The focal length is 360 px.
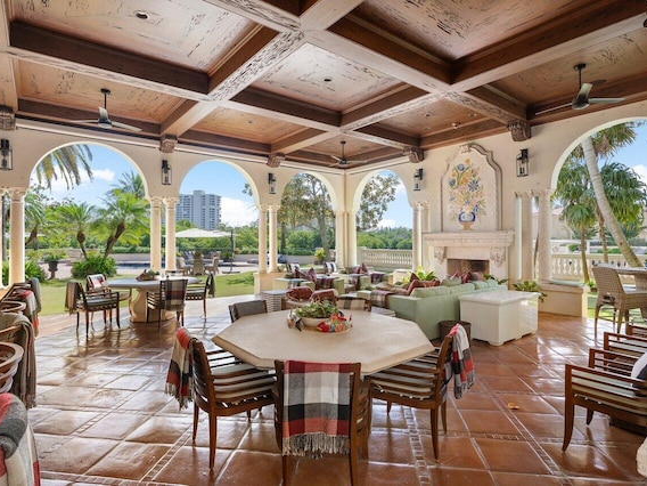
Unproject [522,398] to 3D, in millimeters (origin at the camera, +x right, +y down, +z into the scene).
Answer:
(1687, 1322, 3135)

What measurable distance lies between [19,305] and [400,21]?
4326mm

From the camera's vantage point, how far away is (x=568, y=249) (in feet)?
41.8

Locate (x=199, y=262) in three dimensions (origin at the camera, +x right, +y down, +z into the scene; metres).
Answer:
(-4.47, 0.72, 13.08)

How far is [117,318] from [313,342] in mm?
4418

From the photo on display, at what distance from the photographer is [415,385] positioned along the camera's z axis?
230 cm

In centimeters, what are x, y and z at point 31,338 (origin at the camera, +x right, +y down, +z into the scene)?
(-187, 61, 230)

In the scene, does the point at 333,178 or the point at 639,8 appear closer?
the point at 639,8

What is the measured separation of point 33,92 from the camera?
224 inches

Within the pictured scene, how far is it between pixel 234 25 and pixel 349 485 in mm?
4191

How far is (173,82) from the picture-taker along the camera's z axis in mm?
4767

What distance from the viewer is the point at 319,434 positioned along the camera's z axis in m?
1.79

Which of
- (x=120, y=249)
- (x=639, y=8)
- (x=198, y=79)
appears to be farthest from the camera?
(x=120, y=249)

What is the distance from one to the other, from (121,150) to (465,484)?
7.70m

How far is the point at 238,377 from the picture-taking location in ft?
7.55

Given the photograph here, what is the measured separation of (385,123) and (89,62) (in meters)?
5.28

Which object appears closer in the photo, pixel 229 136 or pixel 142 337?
pixel 142 337

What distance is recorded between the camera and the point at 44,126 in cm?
635

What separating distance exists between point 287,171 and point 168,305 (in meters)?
5.37

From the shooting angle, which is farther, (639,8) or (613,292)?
(613,292)

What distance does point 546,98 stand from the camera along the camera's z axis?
6.25m

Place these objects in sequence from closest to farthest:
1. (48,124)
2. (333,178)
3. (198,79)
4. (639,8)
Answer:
(639,8) < (198,79) < (48,124) < (333,178)

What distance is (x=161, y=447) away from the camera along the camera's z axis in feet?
7.78
